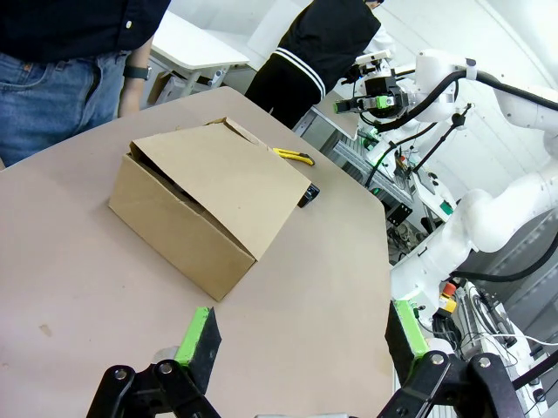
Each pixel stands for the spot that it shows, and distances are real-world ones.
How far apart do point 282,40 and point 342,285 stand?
1379 mm

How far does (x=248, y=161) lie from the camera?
1.442 feet

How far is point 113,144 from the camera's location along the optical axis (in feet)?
1.406

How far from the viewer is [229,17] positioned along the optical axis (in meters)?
2.363

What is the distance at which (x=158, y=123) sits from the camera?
1.756 ft

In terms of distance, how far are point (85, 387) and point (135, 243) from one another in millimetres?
178

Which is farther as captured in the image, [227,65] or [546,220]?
[546,220]

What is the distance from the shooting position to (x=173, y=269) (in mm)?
349

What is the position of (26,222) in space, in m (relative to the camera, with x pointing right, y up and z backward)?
(-0.270, -0.009, -0.262)

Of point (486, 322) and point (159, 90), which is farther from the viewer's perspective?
point (159, 90)

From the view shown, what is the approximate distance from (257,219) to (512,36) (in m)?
3.573

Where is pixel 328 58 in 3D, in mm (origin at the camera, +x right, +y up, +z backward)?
(244, 773, -1434)

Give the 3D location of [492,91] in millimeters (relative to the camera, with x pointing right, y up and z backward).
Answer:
(2301, 1330, -2690)

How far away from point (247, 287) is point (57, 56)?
431 millimetres

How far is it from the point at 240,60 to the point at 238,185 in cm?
101.2

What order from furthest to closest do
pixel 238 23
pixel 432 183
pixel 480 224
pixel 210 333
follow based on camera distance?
pixel 238 23 > pixel 432 183 > pixel 480 224 > pixel 210 333

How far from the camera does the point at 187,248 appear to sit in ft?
1.091

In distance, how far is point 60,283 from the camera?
250mm

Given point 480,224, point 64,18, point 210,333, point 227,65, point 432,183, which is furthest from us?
point 432,183

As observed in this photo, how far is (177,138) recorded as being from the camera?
15.19 inches

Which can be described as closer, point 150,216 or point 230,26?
point 150,216

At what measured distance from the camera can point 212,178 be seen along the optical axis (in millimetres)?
360

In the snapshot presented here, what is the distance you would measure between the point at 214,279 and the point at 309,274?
0.633 ft
